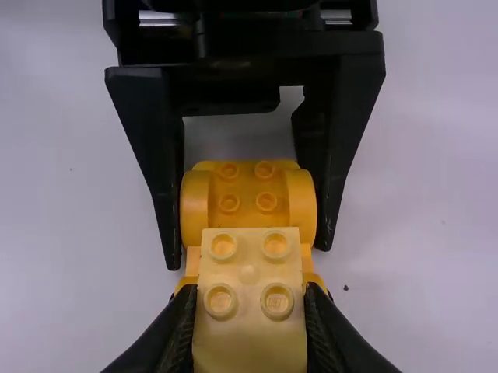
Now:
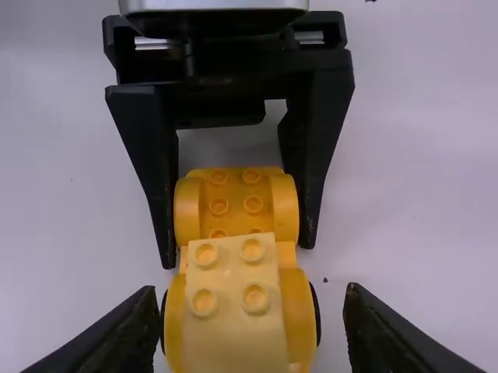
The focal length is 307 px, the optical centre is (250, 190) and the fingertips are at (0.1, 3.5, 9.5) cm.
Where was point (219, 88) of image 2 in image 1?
[233, 72]
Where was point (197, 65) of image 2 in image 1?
[209, 45]
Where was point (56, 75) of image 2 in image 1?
[53, 54]
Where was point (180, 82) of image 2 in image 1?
[190, 64]
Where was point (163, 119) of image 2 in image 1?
[169, 105]
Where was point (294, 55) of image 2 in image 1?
[319, 37]
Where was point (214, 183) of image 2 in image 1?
[224, 178]
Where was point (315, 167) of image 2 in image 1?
[336, 162]
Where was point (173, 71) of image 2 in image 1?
[181, 52]
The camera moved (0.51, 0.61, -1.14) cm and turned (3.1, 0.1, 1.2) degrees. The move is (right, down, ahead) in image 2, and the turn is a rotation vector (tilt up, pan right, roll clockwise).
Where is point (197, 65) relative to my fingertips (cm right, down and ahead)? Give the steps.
Match in image 1: (209, 45)
Lens distortion: small
Without the rotation = (209, 45) rotated by (-3.1, -0.1, -1.2) degrees = (207, 66)
Shift in x = 207 - 197 = 10 px
Pixels from centre = 207 - 250 = -43 px
Depth = (focal length * move right - pixels from centre * move ahead) / shift = (307 * 0.51 - (-43) * (-1.14)) / 10 = (156.57 - 49.02) / 10 = 107.55 / 10 = 10.8 cm
Right of the camera = (x - centre x) * depth / focal length = (197 - 250) * 10.8 / 307 = -1.9 cm
Down from the camera = (y - centre y) * depth / focal length = (65 - 190) * 10.8 / 307 = -4.4 cm
Offset = (right, down, depth) - fingertips = (-1.9, -4.4, 10.8) - (0.1, 3.5, 9.5) = (-2.0, -7.9, 1.3) cm
Between the fingers? no
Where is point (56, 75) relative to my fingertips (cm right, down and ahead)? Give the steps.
Match in image 1: (53, 54)
Lens distortion: small
Without the rotation = (53, 54) rotated by (-3.1, -0.1, -1.2) degrees = (54, 77)
Shift in x = 54 - 56 = -2 px, too small to triangulate
Depth ≈ 22.6 cm
Right of the camera ≈ -14.5 cm
Down from the camera ≈ -8.6 cm
Offset = (right, down, depth) - fingertips = (-14.5, -8.6, 22.6) - (0.1, 3.5, 9.5) = (-14.6, -12.1, 13.1) cm
Between the fingers? no
